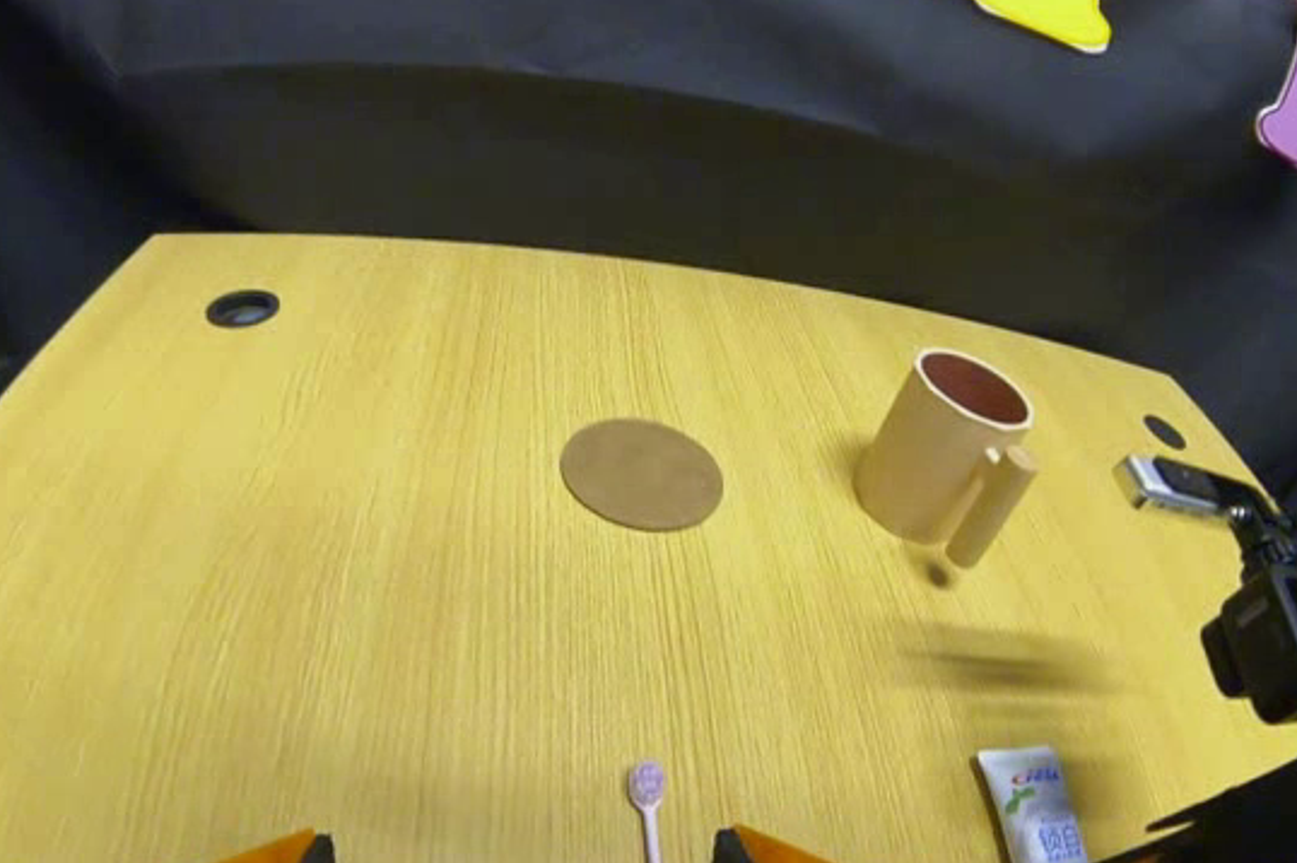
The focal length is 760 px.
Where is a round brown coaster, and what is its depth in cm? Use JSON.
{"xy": [642, 473], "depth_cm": 34.3}
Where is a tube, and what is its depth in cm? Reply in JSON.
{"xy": [1033, 818], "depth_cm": 21.3}
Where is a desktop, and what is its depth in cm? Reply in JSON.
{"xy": [355, 574], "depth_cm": 28.6}
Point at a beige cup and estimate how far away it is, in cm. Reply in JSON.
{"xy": [941, 454], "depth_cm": 29.9}
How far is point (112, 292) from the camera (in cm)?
41.7
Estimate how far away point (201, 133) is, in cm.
43.3
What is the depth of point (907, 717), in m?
0.262
